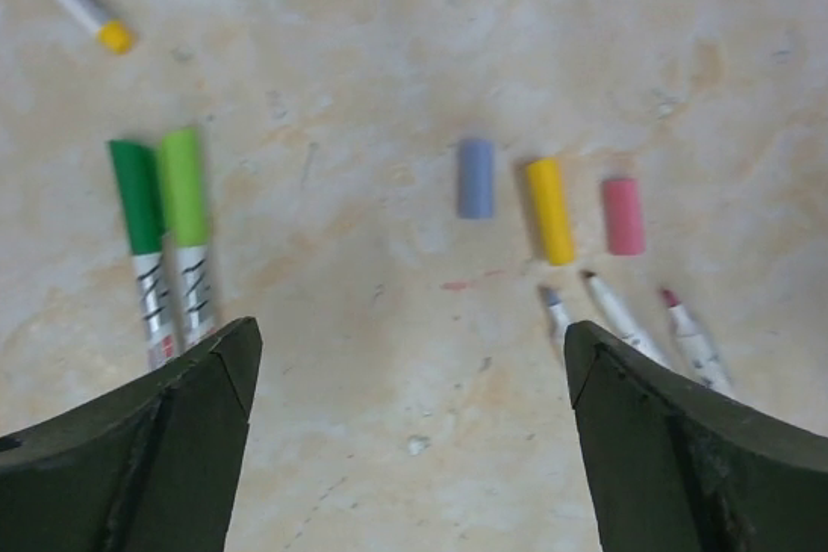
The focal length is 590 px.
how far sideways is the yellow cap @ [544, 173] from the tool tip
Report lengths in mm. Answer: right by 49 mm
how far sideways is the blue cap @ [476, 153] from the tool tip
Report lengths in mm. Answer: right by 23 mm
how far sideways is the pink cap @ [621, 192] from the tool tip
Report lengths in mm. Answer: right by 82 mm
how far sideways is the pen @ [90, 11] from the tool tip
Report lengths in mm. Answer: left by 114 mm
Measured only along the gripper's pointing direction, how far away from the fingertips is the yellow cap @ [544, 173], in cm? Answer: about 9.0 cm
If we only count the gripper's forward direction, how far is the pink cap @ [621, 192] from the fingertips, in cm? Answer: about 9.3 cm
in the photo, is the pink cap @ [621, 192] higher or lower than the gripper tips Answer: higher
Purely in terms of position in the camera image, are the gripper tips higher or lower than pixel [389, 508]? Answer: higher
